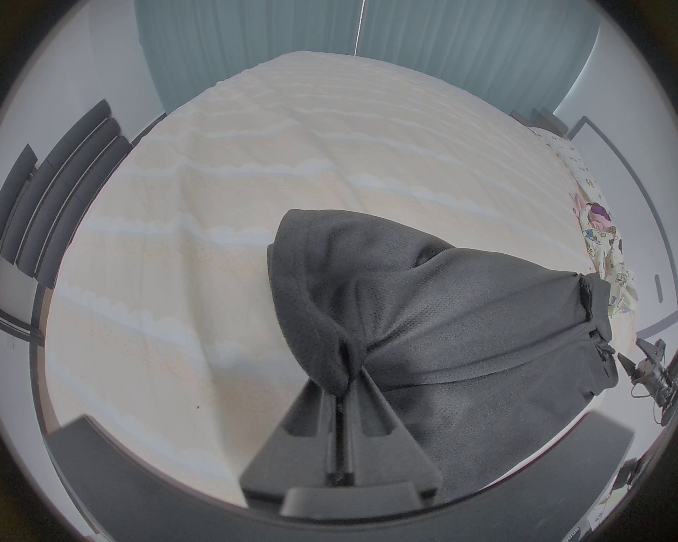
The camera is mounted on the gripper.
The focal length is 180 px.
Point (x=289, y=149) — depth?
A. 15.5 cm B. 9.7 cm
A
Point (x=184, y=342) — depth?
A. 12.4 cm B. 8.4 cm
B
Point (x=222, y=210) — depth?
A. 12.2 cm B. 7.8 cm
A
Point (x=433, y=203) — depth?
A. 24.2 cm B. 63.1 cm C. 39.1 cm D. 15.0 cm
D
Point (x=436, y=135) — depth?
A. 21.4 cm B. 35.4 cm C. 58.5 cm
A
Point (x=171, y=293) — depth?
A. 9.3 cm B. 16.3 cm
A
